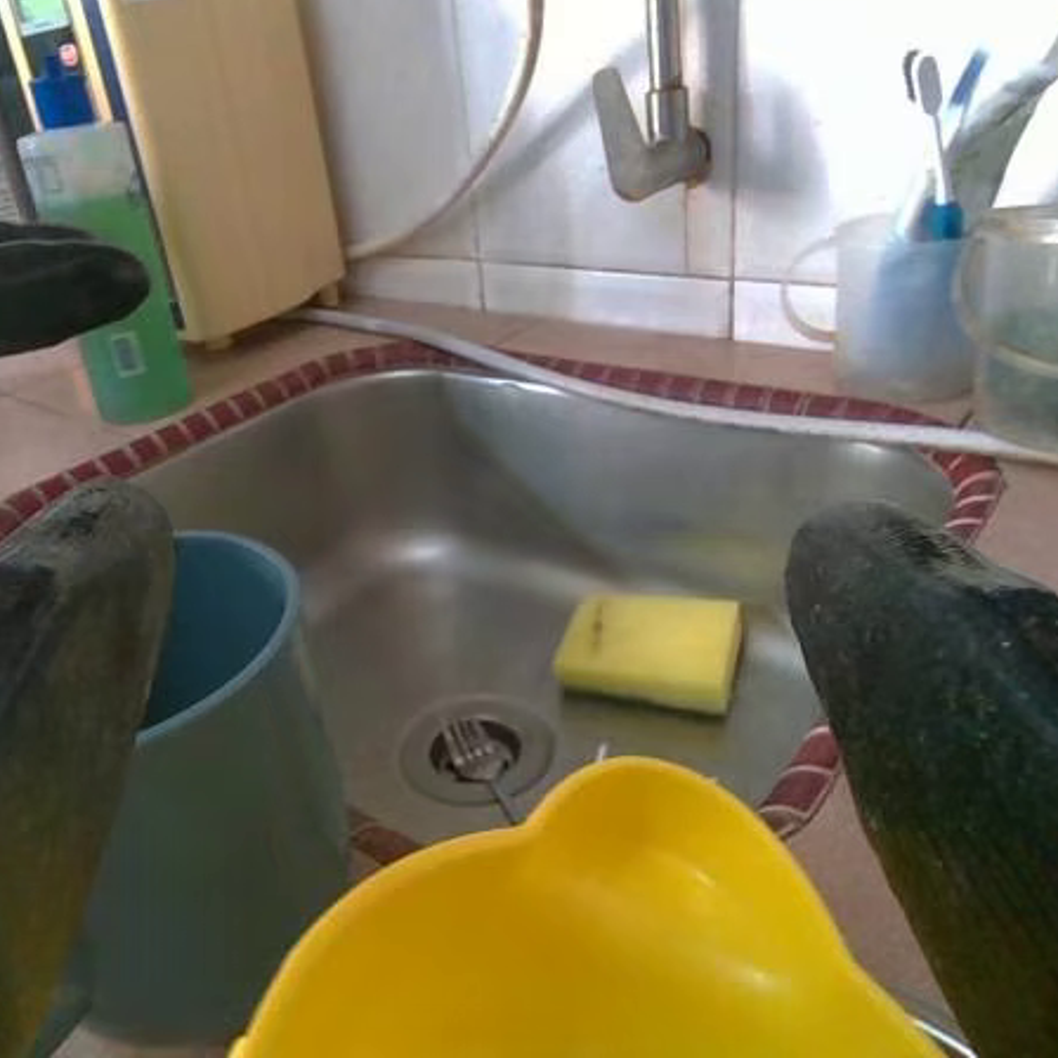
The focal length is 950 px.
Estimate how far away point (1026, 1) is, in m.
0.35
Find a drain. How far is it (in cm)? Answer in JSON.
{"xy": [525, 740], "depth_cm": 52.7}
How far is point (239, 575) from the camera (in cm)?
22.7
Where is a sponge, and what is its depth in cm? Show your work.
Position in the image: (636, 645)
Edge pixels: (568, 632), (736, 660)
Size in pixels = sqrt((736 - 568)^2 + (660 - 632)^2) = 170 px
Real size ≈ 9.5 cm
Depth = focal length * real size / size in pixels = 950 * 9.5 / 170 = 53.1 cm
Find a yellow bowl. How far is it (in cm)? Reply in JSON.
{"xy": [641, 922], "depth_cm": 15.3}
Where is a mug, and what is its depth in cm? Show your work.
Position in the image: (898, 338)
Edge pixels: (877, 216), (877, 397)
Size in pixels = 397 - 216 = 181 px
Real size ≈ 9.0 cm
Depth = focal length * real size / size in pixels = 950 * 9.0 / 181 = 47.2 cm
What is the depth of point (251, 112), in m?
0.65
